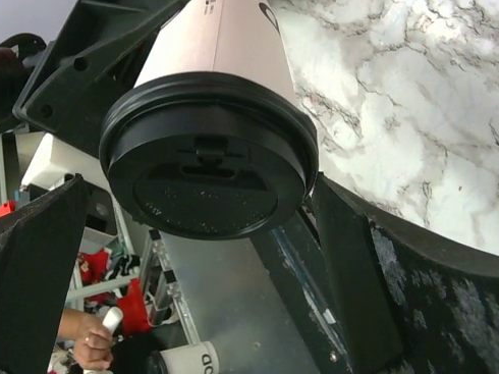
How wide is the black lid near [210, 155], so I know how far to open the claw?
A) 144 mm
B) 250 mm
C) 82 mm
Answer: C) 82 mm
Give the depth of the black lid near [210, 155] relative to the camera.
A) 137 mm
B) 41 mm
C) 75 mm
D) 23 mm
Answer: A) 137 mm
